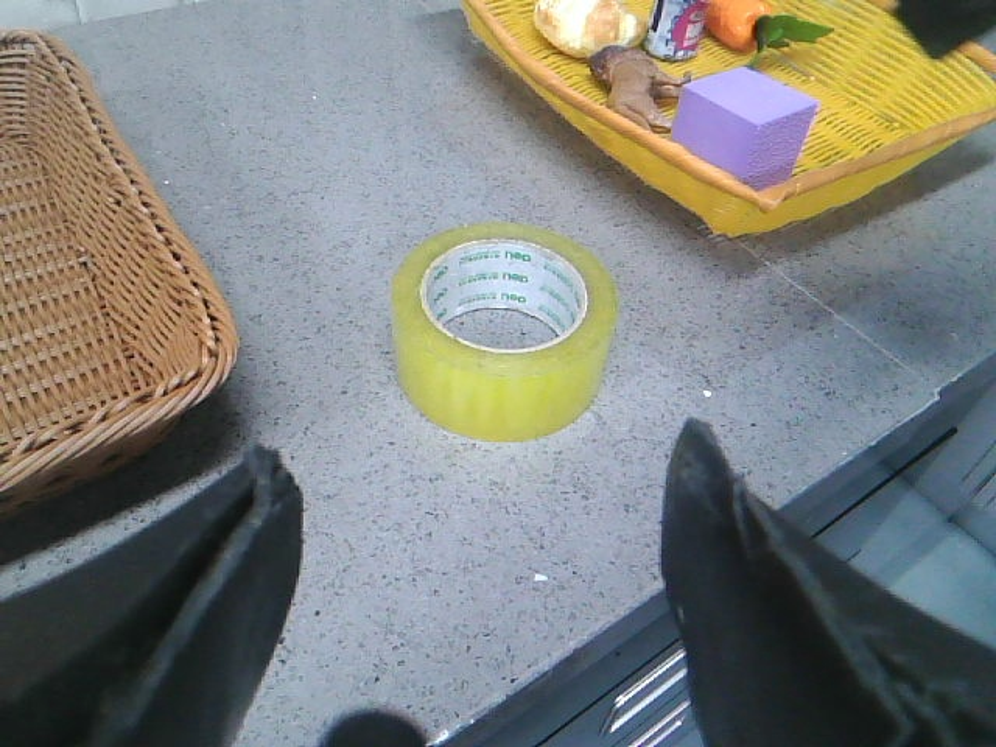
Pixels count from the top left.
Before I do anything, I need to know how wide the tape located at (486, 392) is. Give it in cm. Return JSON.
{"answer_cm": 10.2}

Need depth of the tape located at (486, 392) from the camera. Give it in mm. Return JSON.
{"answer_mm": 344}

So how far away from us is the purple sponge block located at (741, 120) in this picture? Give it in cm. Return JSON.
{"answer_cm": 44.4}

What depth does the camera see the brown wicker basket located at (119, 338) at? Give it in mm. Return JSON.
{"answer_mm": 379}

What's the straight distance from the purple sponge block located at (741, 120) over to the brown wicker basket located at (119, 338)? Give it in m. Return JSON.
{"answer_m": 0.357}

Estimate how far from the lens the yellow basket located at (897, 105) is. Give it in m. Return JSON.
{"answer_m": 0.580}

